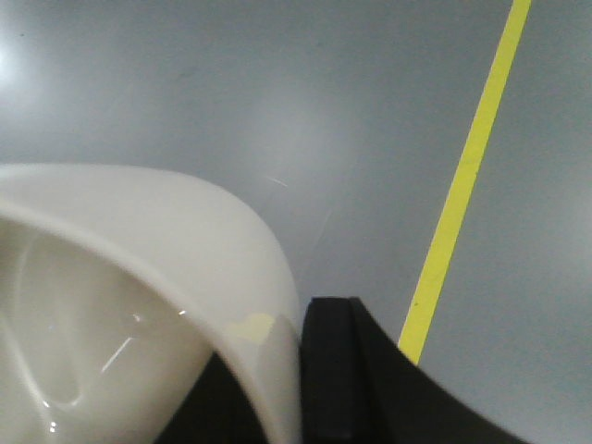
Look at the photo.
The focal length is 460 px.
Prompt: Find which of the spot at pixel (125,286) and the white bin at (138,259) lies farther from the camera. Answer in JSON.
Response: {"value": "spot at pixel (125,286)"}

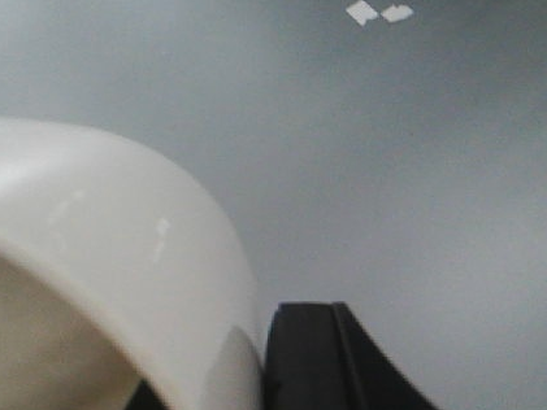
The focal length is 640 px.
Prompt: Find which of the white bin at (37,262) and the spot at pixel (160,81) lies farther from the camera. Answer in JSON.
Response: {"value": "spot at pixel (160,81)"}

